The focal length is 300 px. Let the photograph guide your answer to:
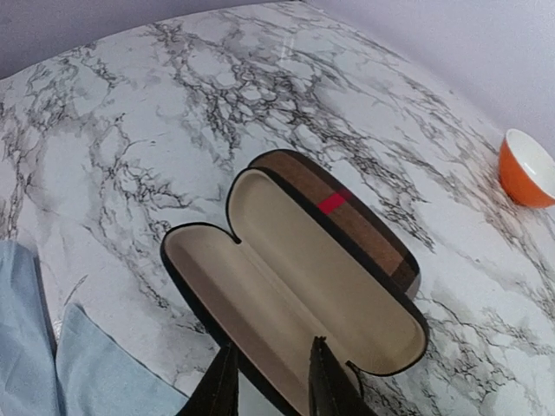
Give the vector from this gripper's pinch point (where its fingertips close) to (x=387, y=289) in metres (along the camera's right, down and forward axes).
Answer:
(0.056, -0.011, 0.041)

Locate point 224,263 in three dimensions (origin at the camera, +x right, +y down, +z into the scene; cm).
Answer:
(-3.0, 3.7, 18.8)

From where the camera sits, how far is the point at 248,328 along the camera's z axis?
160 mm

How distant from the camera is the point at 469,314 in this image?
20.7 centimetres

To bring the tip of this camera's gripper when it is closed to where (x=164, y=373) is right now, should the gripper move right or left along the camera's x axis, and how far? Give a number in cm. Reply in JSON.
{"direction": "left", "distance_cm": 6.8}

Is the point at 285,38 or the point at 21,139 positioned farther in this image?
the point at 285,38

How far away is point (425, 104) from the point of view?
1.264 feet

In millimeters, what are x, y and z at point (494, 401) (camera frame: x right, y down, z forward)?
(185, 162, 161)

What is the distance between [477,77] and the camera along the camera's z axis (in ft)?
1.329

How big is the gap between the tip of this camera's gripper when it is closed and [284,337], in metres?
0.079

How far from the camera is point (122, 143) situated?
26.3cm

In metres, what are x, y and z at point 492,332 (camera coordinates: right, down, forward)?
(0.197, 0.112, 0.198)

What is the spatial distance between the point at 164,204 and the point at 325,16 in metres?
0.546

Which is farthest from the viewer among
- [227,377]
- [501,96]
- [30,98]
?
[501,96]

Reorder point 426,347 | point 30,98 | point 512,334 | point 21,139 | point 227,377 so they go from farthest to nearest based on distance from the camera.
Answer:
point 30,98
point 21,139
point 512,334
point 426,347
point 227,377

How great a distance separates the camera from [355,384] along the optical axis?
16.1 cm

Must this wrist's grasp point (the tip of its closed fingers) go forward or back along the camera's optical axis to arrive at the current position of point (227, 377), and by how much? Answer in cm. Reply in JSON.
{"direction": "back", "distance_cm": 2.1}

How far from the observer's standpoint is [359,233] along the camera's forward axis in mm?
194

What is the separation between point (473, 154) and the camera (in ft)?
1.104

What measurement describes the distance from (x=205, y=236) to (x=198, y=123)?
0.469ft

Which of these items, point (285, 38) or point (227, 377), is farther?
point (285, 38)

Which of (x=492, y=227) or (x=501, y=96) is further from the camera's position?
(x=501, y=96)

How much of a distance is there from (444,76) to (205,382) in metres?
0.593

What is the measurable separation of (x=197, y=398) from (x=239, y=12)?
605 millimetres

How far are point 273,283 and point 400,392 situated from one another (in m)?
0.121

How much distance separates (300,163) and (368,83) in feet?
0.807

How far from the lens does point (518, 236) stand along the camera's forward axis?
267mm
